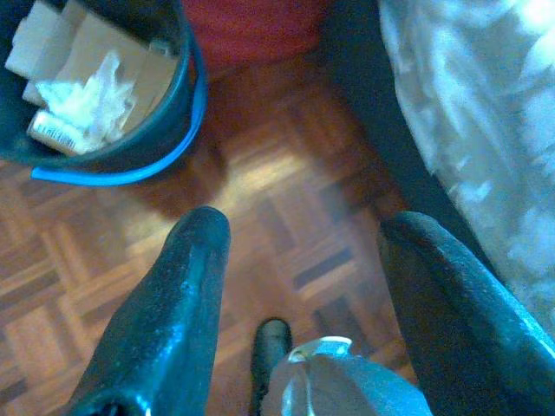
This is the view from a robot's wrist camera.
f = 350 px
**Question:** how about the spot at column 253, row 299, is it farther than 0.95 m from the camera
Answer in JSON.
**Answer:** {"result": false}

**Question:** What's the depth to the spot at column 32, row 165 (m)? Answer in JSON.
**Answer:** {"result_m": 0.363}

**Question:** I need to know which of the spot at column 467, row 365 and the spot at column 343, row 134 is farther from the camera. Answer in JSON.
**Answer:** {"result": "spot at column 343, row 134"}

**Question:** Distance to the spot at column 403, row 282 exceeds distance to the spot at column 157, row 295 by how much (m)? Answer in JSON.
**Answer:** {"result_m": 0.028}

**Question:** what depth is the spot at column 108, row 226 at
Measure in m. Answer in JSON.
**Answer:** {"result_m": 0.650}

